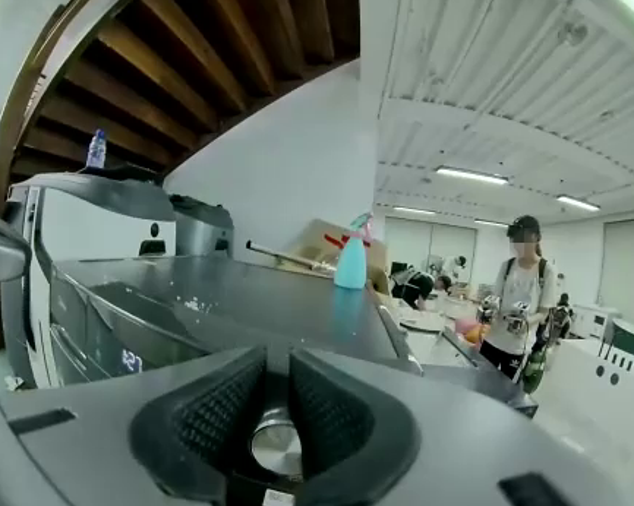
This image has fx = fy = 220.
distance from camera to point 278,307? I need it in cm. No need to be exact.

Point 278,307 sits about 32cm away.

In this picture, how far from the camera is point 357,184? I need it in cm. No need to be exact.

About 179cm.

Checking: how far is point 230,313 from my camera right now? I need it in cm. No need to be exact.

Estimated at 26cm.

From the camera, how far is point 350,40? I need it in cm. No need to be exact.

Close to 133cm.

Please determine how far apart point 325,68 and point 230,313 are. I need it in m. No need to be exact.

About 1.98m.

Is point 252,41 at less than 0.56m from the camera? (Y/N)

N

